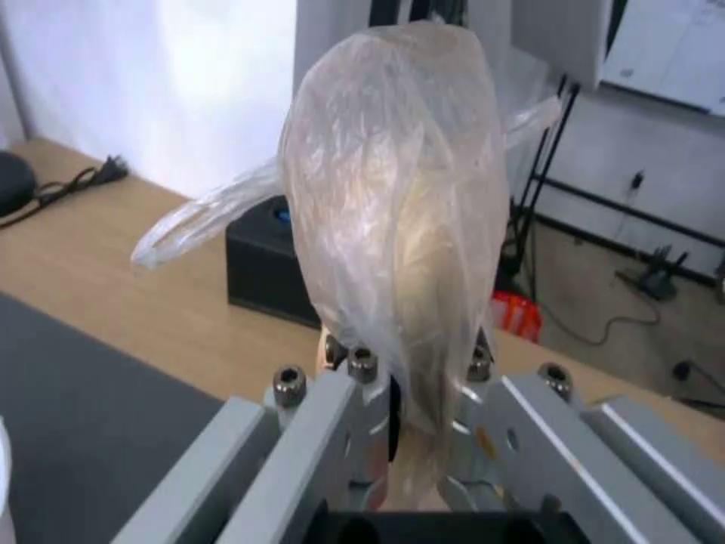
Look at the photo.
Q1. Which sits further from the lens, the spot at <595, 250> or the spot at <254, 156>?
A1. spot at <595, 250>

Q2. Let me know the depth of the knotted bag at <393, 219>. I need it in cm. Leave out the unit.
A2. 9

Q3. How distant is the spot at <604, 131> from the knotted bag at <393, 219>? I need it in cm. Leave out the unit.
A3. 292

Q4. Tell me the distance between the camera and the spot at <644, 140>. I need it in cm. Leave out the unit.
A4. 239

Q5. From where the camera stands, is the spot at <97, 400> or the spot at <590, 205> closer?
A5. spot at <97, 400>

